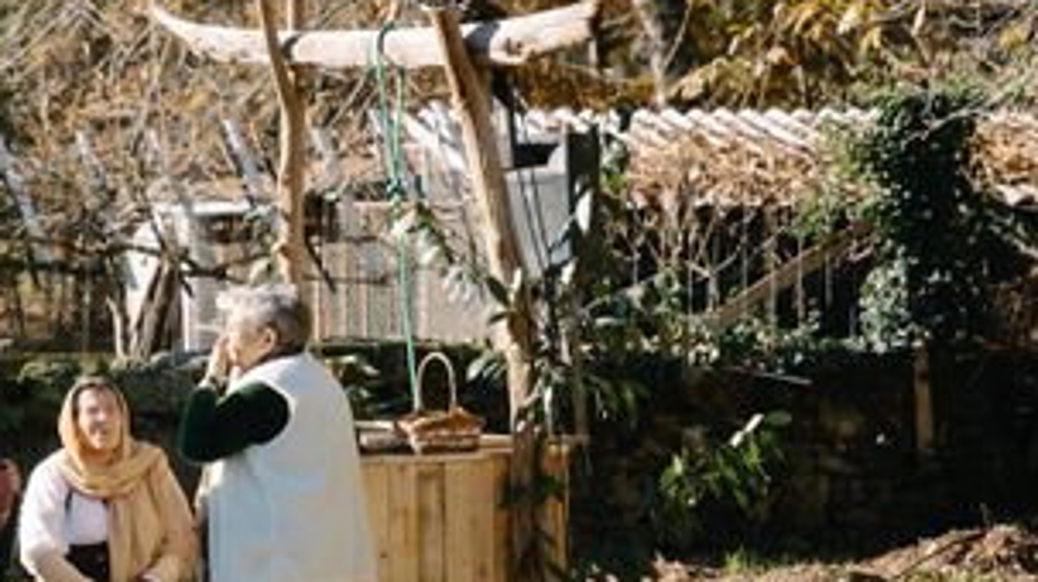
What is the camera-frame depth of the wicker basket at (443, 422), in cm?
851.6
